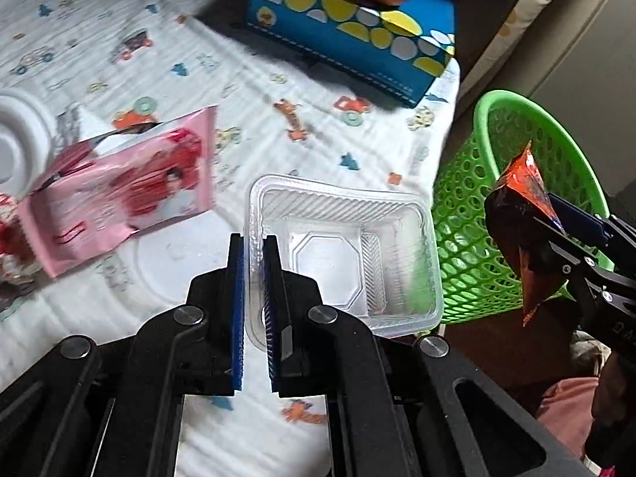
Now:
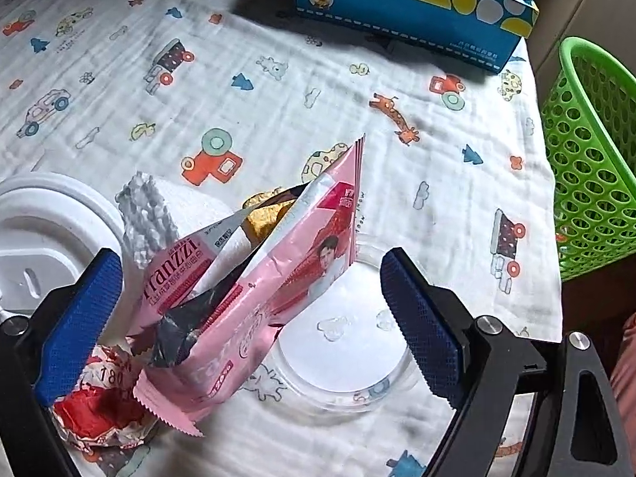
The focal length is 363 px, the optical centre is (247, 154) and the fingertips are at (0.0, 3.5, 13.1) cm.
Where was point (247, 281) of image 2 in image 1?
[99, 162]
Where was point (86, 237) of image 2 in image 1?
[31, 133]
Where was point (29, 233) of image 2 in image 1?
out of view
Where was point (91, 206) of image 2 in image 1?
[40, 116]
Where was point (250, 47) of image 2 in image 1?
[197, 46]
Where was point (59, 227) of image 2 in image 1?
[16, 122]
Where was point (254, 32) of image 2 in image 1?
[205, 34]
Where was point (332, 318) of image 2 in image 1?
[180, 243]
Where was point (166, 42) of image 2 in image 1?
[136, 29]
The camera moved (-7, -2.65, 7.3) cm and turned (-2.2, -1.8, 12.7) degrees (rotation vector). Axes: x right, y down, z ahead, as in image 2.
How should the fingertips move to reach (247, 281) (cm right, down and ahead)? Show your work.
In image 1: (99, 162)
Lens distortion: too large to triangulate
Depth by eye ≈ 10.9 cm
Right of the camera ≈ 0.0 cm
Down from the camera ≈ 4.0 cm
From the fingertips = (right, down, depth) - fingertips = (0.0, 4.0, 10.9) - (0.0, 3.5, 13.1) = (0.0, 0.5, -2.2) cm
Would the fingertips close on that exact spot? yes
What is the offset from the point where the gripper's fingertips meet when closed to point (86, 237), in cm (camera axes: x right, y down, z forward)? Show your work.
In image 1: (31, 133)
Lens distortion: significant, but it mostly cancels in the depth
Without the rotation = (31, 133) rotated by (2.2, 1.8, -12.7) degrees = (45, 166)
Disparity in y = 166 - 237 = -71 px
Pixels from centre = 166 - 154 = 12 px
Depth = (focal length · move down - pixels from centre · move ahead) / disparity = (363 · (-2.65) - 12 · 7.3) / (-71) = (-961.95 - 87.6) / (-71) = -1049.55 / (-71) = 14.8 cm
Right of the camera ≈ -7.2 cm
Down from the camera ≈ 3.7 cm
From the fingertips = (right, down, depth) - fingertips = (-7.2, 3.7, 14.8) - (0.0, 3.5, 13.1) = (-7.2, 0.2, 1.7) cm
Would the fingertips close on that exact spot? no
